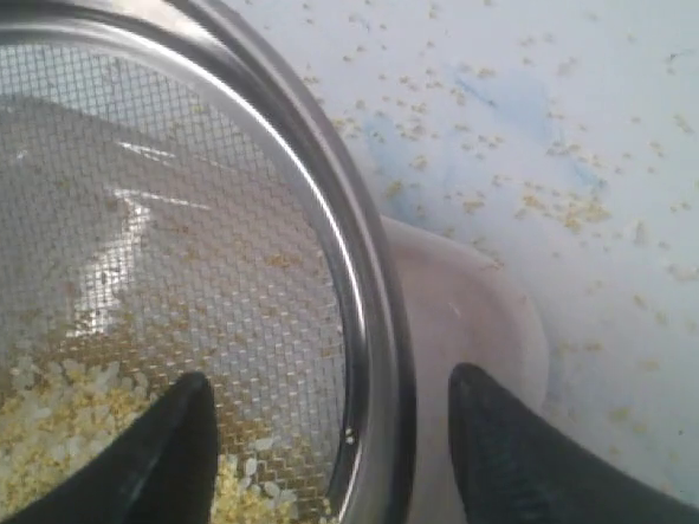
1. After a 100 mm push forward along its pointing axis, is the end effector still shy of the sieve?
no
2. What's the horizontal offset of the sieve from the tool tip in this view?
left: 46 mm
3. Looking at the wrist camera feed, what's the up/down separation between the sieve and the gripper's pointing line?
up: 29 mm
